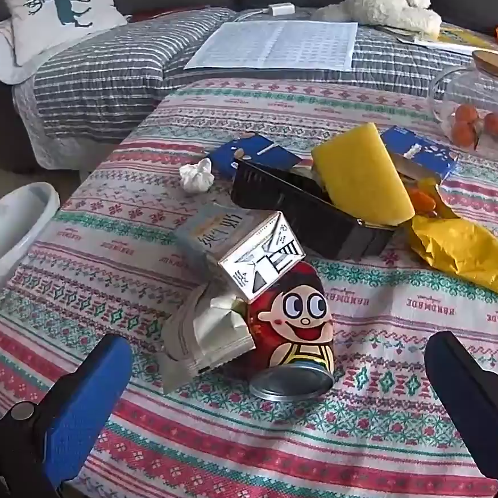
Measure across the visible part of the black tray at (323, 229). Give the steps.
Physical span ≈ 13.0 cm
Opposite edges: (237, 171), (378, 254)
Apparent span = √((378 - 237)² + (254 - 171)²) = 164 px
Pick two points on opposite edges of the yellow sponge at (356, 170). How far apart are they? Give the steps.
Physical span ≈ 8.1 cm
Opposite edges: (339, 135), (382, 224)
Apparent span = √((382 - 339)² + (224 - 135)²) = 99 px
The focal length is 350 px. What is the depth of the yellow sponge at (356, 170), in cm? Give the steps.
Distance = focal length × physical span / apparent span = 350 × 8.1 / 99 = 28.6 cm
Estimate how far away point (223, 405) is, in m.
0.208
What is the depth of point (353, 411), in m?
0.202
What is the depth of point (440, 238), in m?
0.277
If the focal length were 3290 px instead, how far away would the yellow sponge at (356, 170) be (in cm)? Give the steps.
Distance = focal length × physical span / apparent span = 3290 × 8.1 / 99 = 269.2 cm
